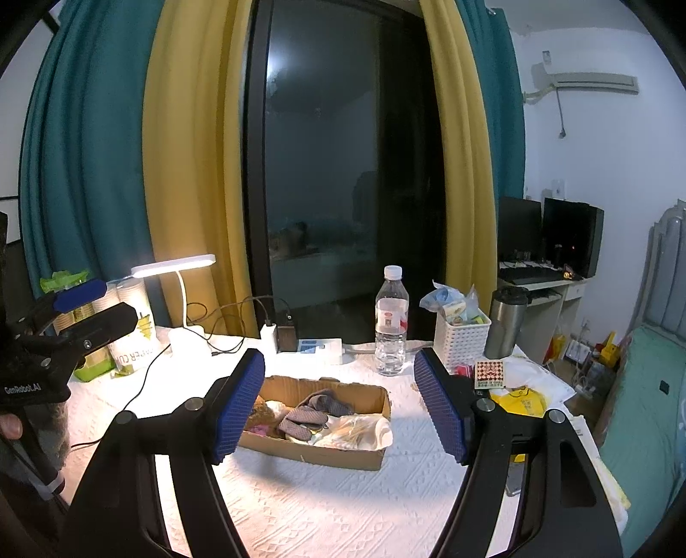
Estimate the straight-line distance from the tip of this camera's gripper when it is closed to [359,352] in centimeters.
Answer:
50.1

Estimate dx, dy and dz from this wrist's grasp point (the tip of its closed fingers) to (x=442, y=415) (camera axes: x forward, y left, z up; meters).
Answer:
(-0.043, -0.039, -0.015)

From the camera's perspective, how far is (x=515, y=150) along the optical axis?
1.182 m

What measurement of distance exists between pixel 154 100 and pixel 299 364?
2.611 ft

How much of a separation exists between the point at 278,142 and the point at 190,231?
45.0 cm

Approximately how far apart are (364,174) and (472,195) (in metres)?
0.437

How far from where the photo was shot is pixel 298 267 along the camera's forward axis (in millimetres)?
1009

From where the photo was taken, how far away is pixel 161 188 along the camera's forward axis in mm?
547

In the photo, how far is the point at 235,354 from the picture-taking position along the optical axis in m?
0.590

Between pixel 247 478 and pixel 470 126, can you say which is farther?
pixel 470 126

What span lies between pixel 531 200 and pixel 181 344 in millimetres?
1838

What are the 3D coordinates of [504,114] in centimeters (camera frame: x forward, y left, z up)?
(112.5, -99.9, 100.2)

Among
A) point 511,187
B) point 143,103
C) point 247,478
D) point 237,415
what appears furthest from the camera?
point 511,187

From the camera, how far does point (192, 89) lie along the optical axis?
19.14 inches

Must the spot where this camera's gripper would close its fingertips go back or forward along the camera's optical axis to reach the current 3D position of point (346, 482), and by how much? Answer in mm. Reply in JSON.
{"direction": "forward", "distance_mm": 161}

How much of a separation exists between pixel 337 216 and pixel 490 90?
1.252 meters

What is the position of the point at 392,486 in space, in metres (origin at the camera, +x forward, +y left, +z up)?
(0.277, -0.074, -0.282)

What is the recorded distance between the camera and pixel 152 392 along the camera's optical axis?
16.61 inches

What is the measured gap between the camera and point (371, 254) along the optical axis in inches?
43.43

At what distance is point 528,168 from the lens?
56.61 inches

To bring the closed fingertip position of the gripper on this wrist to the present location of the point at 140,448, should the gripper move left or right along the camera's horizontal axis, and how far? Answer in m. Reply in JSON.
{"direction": "left", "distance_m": 0.071}

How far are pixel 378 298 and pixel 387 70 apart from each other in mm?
1060

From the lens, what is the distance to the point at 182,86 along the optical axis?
46.1 cm

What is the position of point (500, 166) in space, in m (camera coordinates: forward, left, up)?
(1.264, -0.971, 0.686)

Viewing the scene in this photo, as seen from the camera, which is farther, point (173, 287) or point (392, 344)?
point (173, 287)

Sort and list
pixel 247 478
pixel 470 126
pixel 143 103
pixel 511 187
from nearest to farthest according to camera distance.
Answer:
1. pixel 247 478
2. pixel 143 103
3. pixel 470 126
4. pixel 511 187

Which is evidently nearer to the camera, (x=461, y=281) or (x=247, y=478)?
(x=247, y=478)
